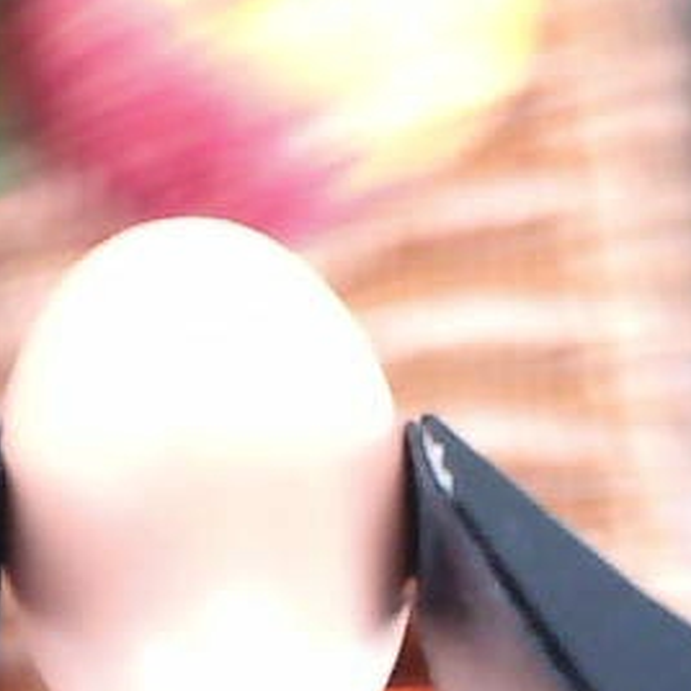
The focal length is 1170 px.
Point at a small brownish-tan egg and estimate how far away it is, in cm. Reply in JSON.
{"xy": [204, 449], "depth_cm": 10.9}
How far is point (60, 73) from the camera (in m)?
0.16
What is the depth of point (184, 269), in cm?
11.8
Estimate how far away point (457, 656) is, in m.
0.10
